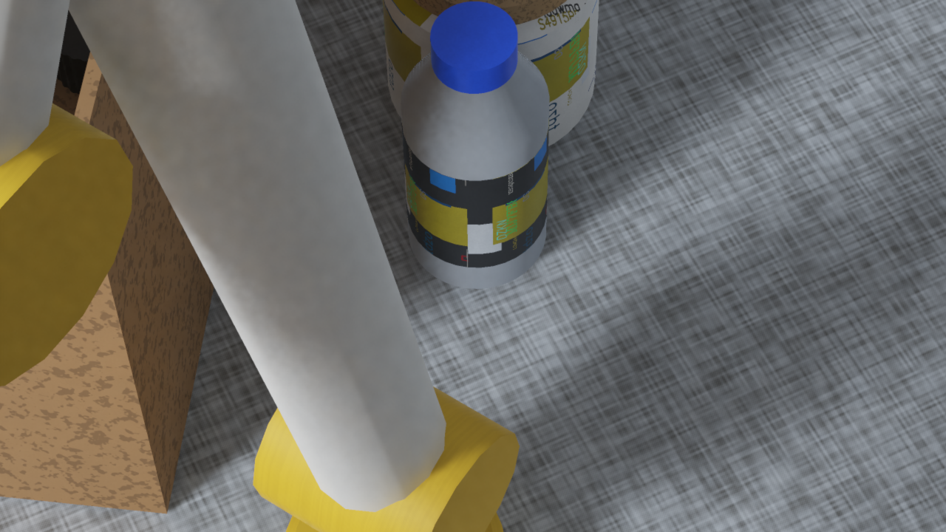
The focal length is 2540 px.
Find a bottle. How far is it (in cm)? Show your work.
Position in the image: (475, 151)
Edges: (403, 145), (548, 145)
Size in the image = 548 - 403 = 145 px
Actual size: about 5.2 cm
Distance from the camera = focal length * actual size / size in the image = 2540 * 5.2 / 145 = 91.1 cm
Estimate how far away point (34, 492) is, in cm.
90.3
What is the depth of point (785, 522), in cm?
90.2
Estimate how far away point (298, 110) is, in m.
0.558
